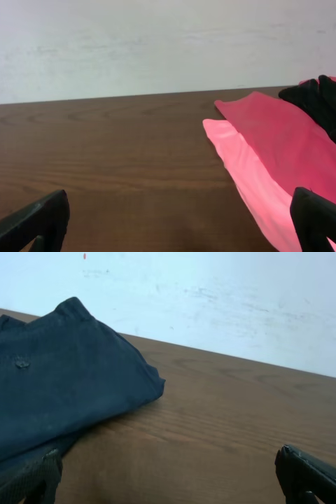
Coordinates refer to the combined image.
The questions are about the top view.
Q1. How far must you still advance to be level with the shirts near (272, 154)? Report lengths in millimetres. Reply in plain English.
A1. Roughly 231 mm.

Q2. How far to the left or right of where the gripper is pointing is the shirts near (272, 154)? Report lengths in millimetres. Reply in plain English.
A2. For the shirts near (272, 154): 144 mm to the right.

